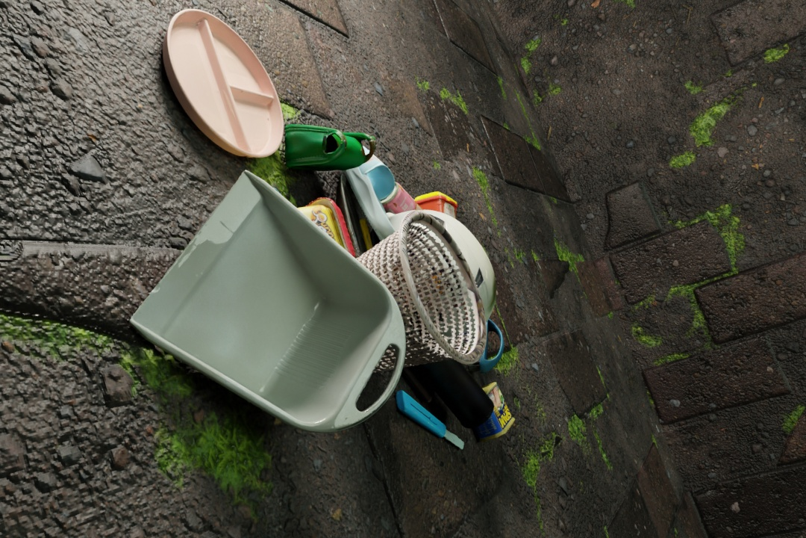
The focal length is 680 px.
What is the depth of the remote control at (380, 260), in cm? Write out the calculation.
Opposite edges: (391, 234), (391, 293)
True span across the view ≈ 10.4 cm
Span in the image = 293 - 234 = 59 px
Depth = focal length × true span / span in the image = 680 × 10.4 / 59 = 119.9 cm
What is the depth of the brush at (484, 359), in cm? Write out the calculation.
Opposite edges: (493, 320), (481, 372)
True span across the view ≈ 10.9 cm
Span in the image = √((493 - 481)² + (372 - 320)²) = 53 px
Depth = focal length × true span / span in the image = 680 × 10.9 / 53 = 139.8 cm
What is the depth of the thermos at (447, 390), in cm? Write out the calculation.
Opposite edges: (425, 364), (473, 429)
True span across the view ≈ 13.7 cm
Span in the image = √((473 - 425)² + (429 - 364)²) = 81 px
Depth = focal length × true span / span in the image = 680 × 13.7 / 81 = 115.0 cm
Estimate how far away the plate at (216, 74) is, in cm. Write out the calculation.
Opposite edges: (174, 14), (269, 156)
True span across the view ≈ 24.6 cm
Span in the image = √((269 - 174)² + (156 - 14)²) = 171 px
Depth = focal length × true span / span in the image = 680 × 24.6 / 171 = 97.8 cm
